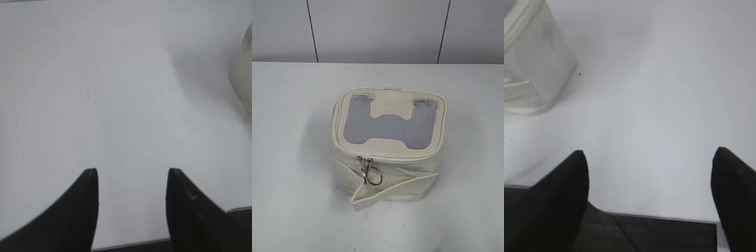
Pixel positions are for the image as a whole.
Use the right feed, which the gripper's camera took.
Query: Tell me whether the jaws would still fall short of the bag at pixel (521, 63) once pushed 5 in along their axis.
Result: Yes
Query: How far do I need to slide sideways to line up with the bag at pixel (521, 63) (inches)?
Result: Left 6.2 in
